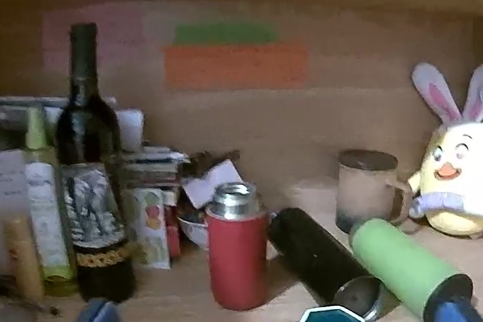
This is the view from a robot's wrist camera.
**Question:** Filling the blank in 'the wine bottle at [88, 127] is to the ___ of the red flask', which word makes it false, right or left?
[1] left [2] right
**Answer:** 2

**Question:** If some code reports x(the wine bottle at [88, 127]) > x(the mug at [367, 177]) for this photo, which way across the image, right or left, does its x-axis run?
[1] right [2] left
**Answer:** 2

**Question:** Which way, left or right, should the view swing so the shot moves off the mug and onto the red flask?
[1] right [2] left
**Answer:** 2

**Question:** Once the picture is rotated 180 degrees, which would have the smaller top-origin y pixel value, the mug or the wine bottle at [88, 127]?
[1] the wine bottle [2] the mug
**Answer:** 2

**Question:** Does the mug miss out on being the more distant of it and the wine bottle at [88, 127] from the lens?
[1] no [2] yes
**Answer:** 1

